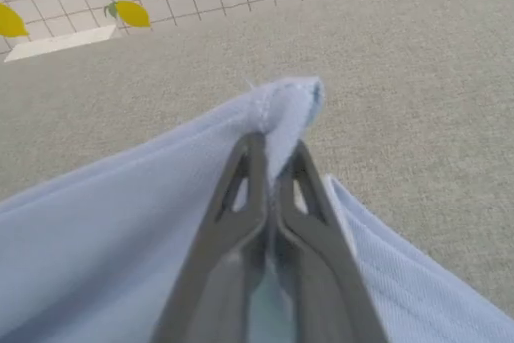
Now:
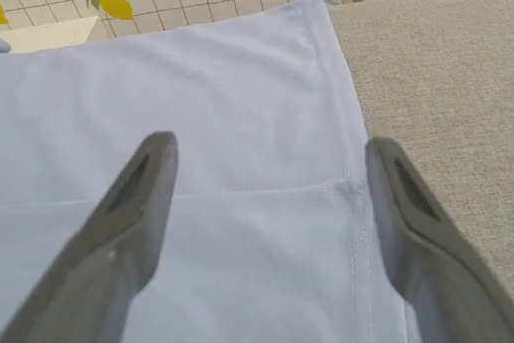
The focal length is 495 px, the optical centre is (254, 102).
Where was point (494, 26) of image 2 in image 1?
out of view
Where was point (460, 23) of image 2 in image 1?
out of view
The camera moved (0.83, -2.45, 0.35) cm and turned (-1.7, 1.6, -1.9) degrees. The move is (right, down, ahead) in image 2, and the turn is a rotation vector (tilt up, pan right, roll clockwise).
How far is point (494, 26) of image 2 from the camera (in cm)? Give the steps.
Same point in image 1: out of view, so can't triangulate
Depth: about 31.9 cm
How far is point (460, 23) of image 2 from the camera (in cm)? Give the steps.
Same point in image 1: out of view, so can't triangulate
Depth: about 33.0 cm
